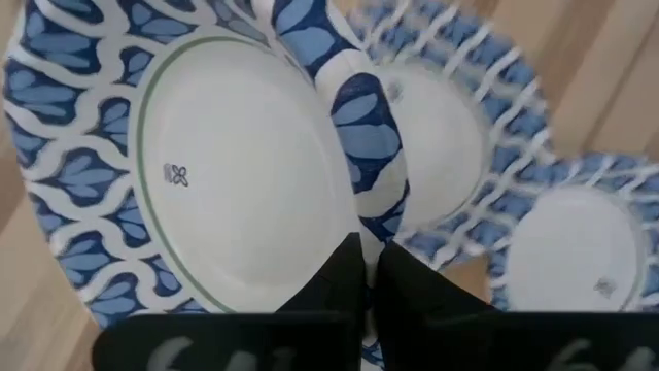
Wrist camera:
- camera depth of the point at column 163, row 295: 170 millimetres
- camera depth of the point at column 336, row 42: 84 millimetres
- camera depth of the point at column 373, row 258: 87 millimetres
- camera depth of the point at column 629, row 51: 291 millimetres
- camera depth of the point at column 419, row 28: 277 millimetres
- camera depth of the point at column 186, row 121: 155 millimetres
